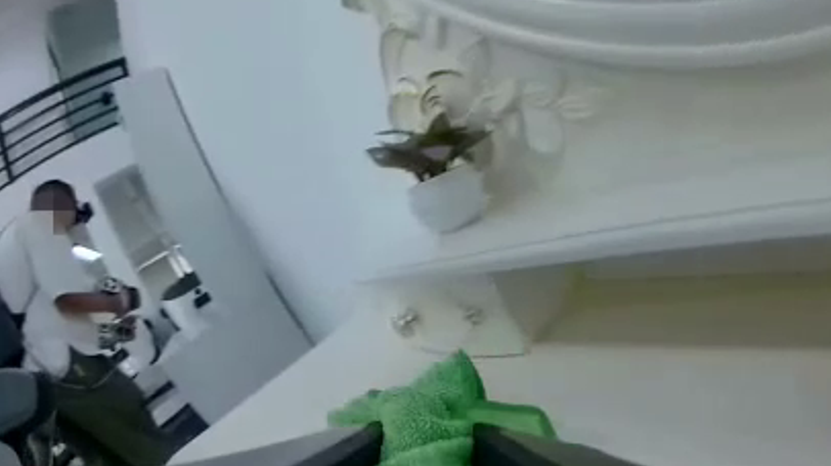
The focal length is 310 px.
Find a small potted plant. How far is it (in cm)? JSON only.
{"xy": [449, 199], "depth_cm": 22.7}
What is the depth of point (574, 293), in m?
0.26
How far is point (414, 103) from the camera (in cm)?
28.5
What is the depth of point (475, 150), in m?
0.26
